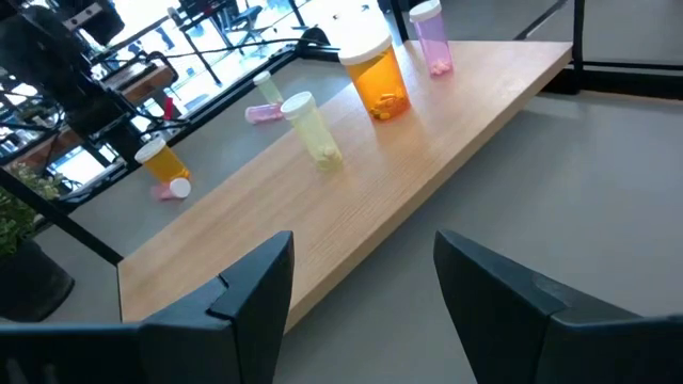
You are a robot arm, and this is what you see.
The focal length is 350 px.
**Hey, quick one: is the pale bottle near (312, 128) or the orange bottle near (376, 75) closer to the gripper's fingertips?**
pale bottle

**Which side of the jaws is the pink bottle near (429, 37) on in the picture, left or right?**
right

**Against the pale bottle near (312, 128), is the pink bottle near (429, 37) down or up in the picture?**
up

